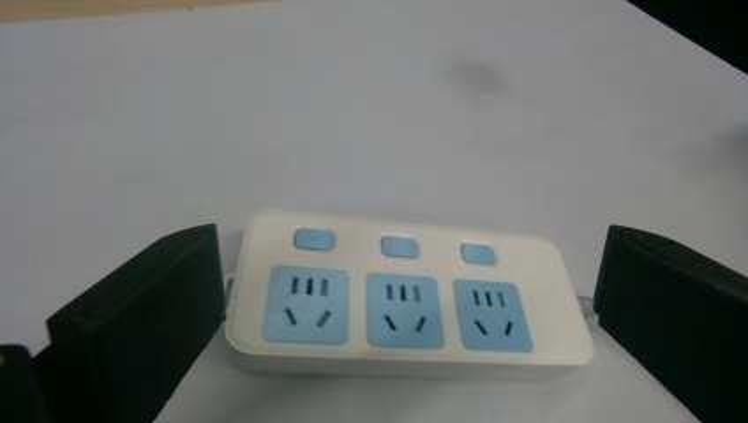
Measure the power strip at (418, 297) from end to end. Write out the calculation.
Physical span ~ 16.5 cm
Endpoints: (231, 290), (575, 304)
Apparent span = sqrt((575 - 231)**2 + (304 - 290)**2) = 344 px
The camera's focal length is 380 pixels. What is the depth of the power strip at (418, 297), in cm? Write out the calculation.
Depth = focal length * physical span / apparent span = 380 * 16.5 / 344 = 18.2 cm
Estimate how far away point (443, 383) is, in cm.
18.6
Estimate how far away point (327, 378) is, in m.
0.18
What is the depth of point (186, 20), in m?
0.32
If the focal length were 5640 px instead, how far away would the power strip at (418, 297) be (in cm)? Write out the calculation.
Depth = focal length * physical span / apparent span = 5640 * 16.5 / 344 = 270.5 cm
